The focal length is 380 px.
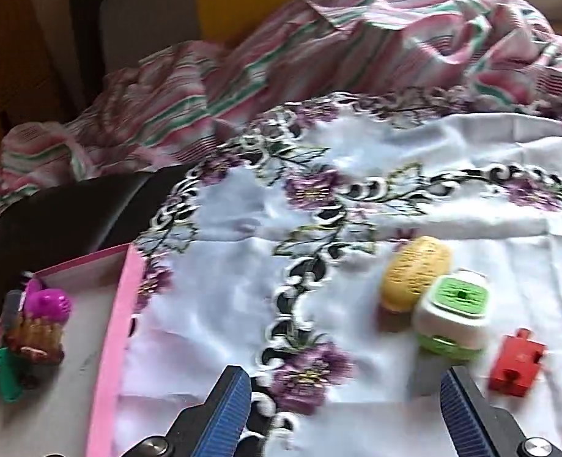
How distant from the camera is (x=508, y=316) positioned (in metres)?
0.237

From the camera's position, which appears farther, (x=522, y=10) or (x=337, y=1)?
(x=337, y=1)

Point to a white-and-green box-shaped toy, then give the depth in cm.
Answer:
[452,313], 20.6 cm

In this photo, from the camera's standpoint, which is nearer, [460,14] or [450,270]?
[450,270]

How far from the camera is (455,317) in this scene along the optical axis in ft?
0.666

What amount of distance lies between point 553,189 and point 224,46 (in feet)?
2.767

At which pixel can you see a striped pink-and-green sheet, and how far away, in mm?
(328, 51), 574 mm

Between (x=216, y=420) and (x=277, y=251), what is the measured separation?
0.260 m

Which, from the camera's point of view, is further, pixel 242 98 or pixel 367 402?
pixel 242 98

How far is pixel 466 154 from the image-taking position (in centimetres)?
38.5

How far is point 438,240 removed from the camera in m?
0.282

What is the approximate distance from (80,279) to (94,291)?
0.028 meters

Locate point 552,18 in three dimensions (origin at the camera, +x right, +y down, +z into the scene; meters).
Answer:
(0.808, -0.714, 0.825)

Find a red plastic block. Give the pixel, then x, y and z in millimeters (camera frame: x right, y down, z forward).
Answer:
(517, 363), at (151, 86, 196)

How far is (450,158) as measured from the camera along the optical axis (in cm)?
38.5

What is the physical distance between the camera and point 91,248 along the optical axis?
1.454ft

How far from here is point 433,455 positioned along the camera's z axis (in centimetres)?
18.2

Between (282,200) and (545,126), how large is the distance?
33.2cm

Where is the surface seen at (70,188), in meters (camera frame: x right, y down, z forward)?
(-0.388, -0.082, 0.609)

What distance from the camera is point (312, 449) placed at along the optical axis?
0.207m
